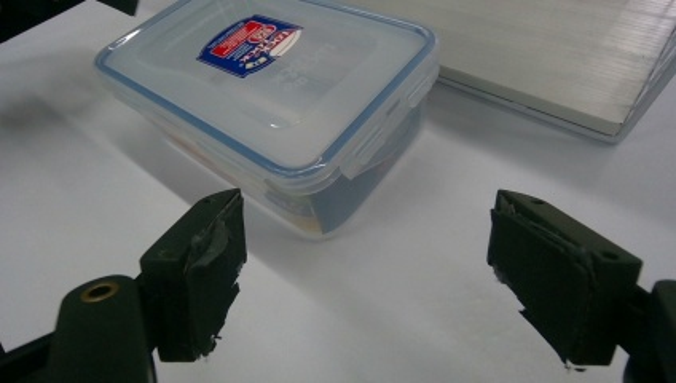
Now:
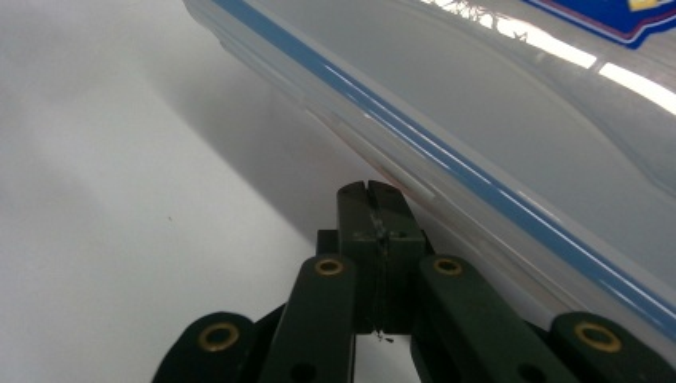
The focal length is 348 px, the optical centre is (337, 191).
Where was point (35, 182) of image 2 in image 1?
[135, 119]
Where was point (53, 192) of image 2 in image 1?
[144, 121]
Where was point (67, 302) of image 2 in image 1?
[157, 155]
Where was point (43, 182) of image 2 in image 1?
[139, 119]
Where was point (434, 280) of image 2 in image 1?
on the gripper
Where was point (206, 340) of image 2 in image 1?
on the gripper
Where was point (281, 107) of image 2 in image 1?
hidden
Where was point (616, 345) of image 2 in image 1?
on the gripper
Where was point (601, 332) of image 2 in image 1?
on the gripper
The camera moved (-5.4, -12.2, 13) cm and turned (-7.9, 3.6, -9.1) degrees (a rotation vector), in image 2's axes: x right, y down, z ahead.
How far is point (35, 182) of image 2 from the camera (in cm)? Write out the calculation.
In image 1: (135, 119)
Lens distortion: small
Corrected for the turn = (135, 119) rotated by (7.9, -3.6, 9.1) degrees = (114, 27)
Shift in y = 27 - 182 = -155 px
Pixels from centre = 27 - 191 = -164 px
Depth = (focal length × move down - pixels from centre × move ahead) / shift = (348 × (-12.2) - (-164) × 13) / (-155) = (-4245.6 - (-2132)) / (-155) = -2113.6 / (-155) = 13.6 cm
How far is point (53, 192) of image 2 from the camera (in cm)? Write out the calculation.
In image 1: (144, 121)
Lens distortion: small
Corrected for the turn = (144, 121) rotated by (7.9, -3.6, 9.1) degrees = (123, 31)
Shift in y = 31 - 192 = -161 px
Pixels from centre = 31 - 191 = -160 px
Depth = (focal length × move down - pixels from centre × move ahead) / shift = (348 × (-12.2) - (-160) × 13) / (-161) = (-4245.6 - (-2080)) / (-161) = -2165.6 / (-161) = 13.5 cm
